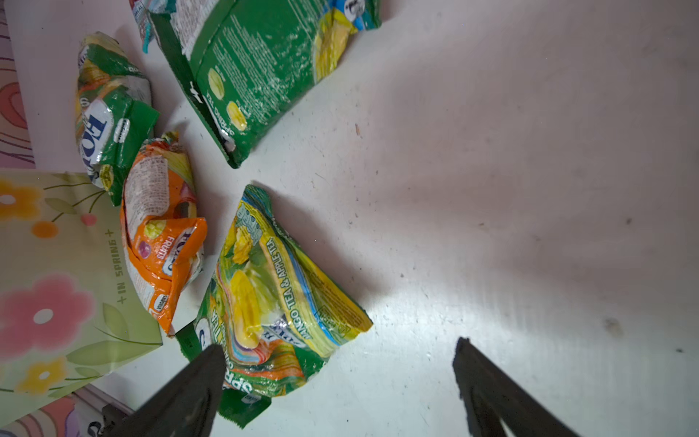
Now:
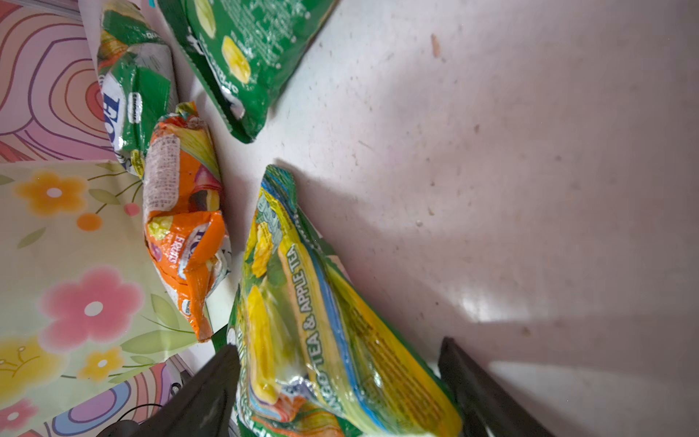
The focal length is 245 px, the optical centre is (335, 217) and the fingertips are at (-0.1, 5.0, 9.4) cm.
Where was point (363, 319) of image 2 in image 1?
[318, 278]
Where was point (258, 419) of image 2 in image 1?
[238, 369]
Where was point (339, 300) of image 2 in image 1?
[304, 269]
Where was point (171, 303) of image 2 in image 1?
[127, 310]
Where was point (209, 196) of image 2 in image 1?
[190, 206]
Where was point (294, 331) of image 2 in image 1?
[274, 290]
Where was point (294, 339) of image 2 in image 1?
[274, 295]
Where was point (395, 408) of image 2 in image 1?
[337, 319]
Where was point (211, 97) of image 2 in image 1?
[212, 135]
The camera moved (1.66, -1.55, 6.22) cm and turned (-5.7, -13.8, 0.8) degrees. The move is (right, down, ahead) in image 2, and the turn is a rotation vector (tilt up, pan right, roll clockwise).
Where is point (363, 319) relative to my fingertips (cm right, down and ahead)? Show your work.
Same point in image 1: (318, 278)
Lens distortion: small
Without the rotation = (318, 278) rotated by (5.7, 13.8, -0.8) degrees = (378, 253)
Parallax in y = 253 - 319 = -66 px
Pixels from centre = 253 - 217 = 36 px
Depth = (focal length * move down - pixels from centre * move ahead) / parallax = (245 * (-1.55) - 36 * 6.22) / (-66) = (-379.75 - 223.92) / (-66) = -603.67 / (-66) = 9.1 cm
Right of the camera ≈ 1.0 cm
Down from the camera ≈ 3.6 cm
From the fingertips = (right, down, depth) - fingertips = (1.0, 3.6, 9.1) - (-0.1, 5.0, 9.4) = (1.1, -1.4, -0.3) cm
Between the fingers? maybe
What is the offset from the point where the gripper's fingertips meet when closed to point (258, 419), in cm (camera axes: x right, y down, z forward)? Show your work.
Same point in image 1: (238, 369)
Lens distortion: small
Without the rotation = (238, 369) rotated by (5.7, 13.8, -0.8) degrees = (306, 330)
Parallax in y = 330 - 419 = -89 px
Pixels from centre = 330 - 217 = 113 px
Depth = (focal length * move down - pixels from centre * move ahead) / parallax = (245 * (-1.55) - 113 * 6.22) / (-89) = (-379.75 - 702.86) / (-89) = -1082.61 / (-89) = 12.2 cm
Right of the camera ≈ -3.8 cm
Down from the camera ≈ 9.4 cm
From the fingertips = (right, down, depth) - fingertips = (-3.8, 9.4, 12.2) - (-0.1, 5.0, 9.4) = (-3.7, 4.4, 2.8) cm
Between the fingers? no
